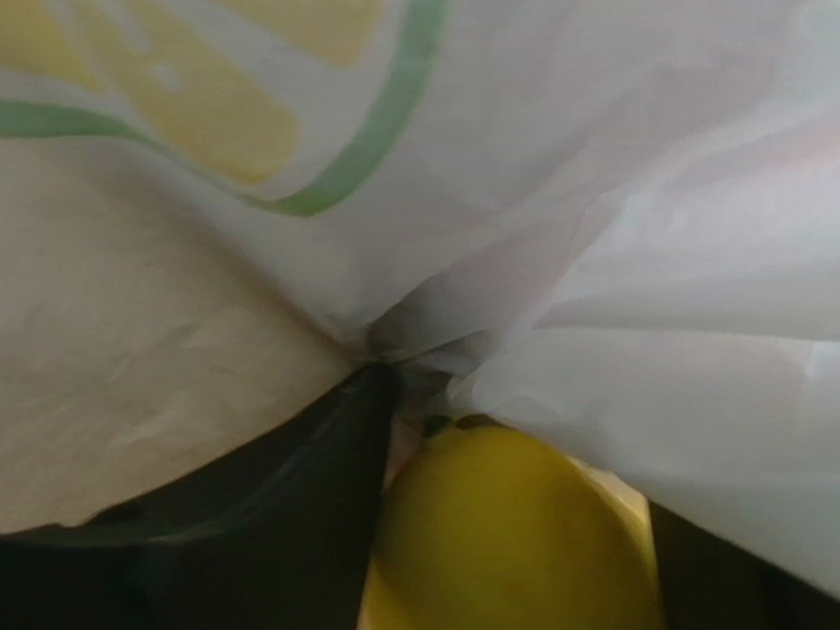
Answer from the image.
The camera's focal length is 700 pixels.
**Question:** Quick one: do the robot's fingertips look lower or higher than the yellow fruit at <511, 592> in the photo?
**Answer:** Higher

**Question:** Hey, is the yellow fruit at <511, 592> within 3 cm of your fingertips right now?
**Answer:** No

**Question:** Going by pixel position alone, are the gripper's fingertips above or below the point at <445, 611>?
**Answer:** Above

